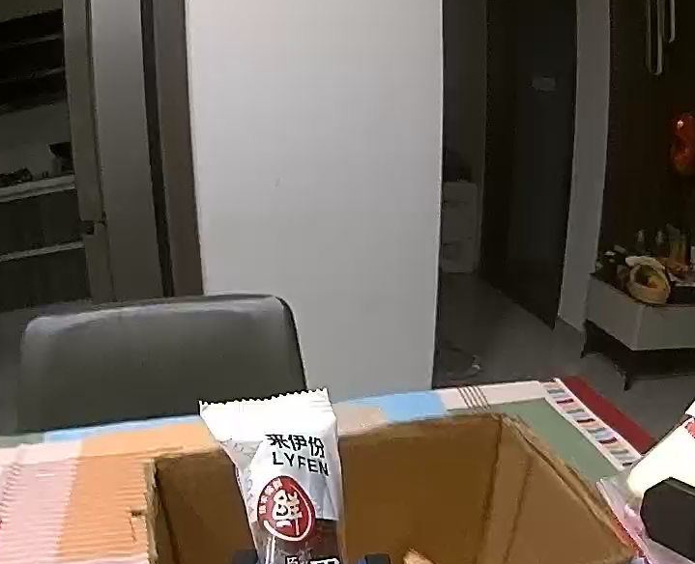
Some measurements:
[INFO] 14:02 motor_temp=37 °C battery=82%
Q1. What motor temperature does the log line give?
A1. 37 °C

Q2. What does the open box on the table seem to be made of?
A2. It seems to be made of cardboard.

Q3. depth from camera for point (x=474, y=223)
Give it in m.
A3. 3.66 meters

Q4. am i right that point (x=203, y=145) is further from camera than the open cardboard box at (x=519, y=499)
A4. yes

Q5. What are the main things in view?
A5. Snack packet, open box, table, chair, cabinet

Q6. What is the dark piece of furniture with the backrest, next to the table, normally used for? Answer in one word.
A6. Sitting

